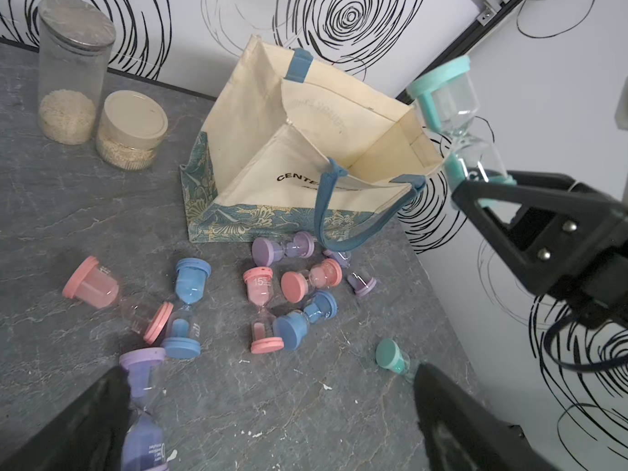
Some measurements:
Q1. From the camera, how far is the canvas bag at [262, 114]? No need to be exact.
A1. approximately 33 cm

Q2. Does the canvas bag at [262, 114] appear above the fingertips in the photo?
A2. yes

